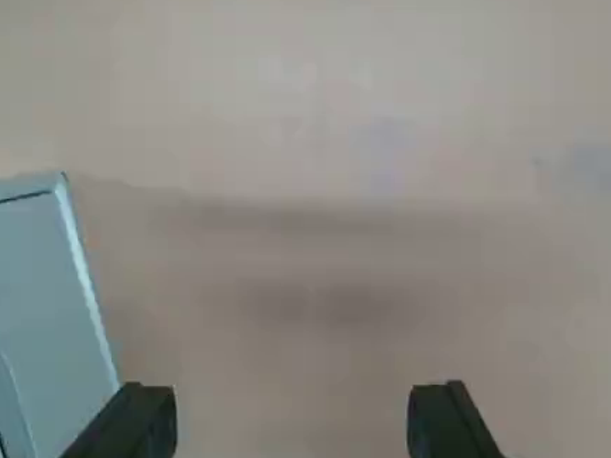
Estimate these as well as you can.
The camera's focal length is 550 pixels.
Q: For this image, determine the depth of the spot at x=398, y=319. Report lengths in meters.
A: Relative to the camera, the spot at x=398, y=319 sits at a depth of 0.550 meters.
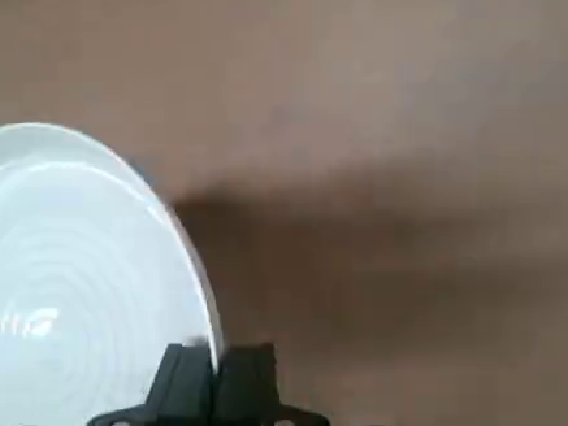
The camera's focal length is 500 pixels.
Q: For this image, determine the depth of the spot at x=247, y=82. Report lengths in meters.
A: Relative to the camera, the spot at x=247, y=82 sits at a depth of 0.580 meters.
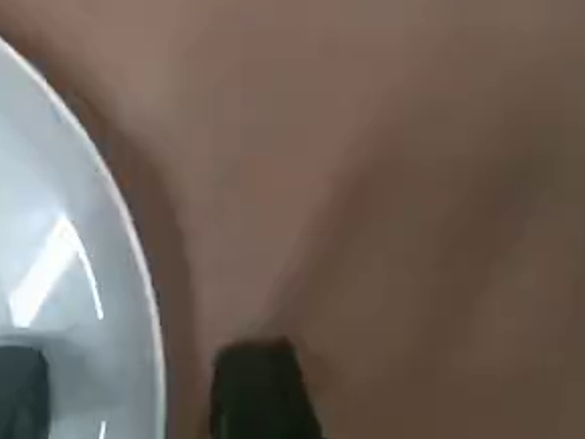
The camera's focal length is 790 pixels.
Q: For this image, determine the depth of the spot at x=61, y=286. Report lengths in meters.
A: Relative to the camera, the spot at x=61, y=286 sits at a depth of 0.166 meters.
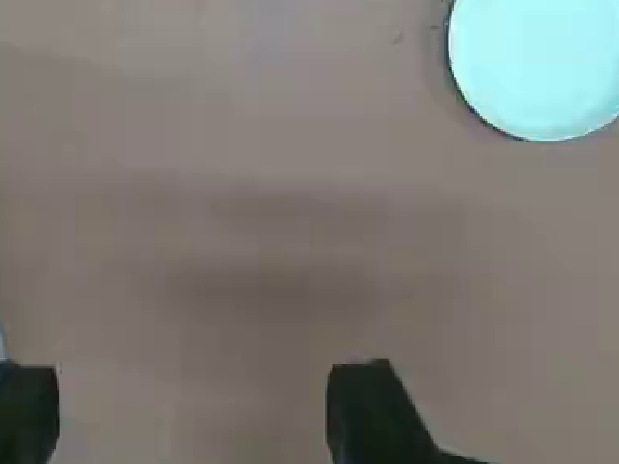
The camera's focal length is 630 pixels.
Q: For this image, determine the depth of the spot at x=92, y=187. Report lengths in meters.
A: Relative to the camera, the spot at x=92, y=187 sits at a depth of 0.578 meters.
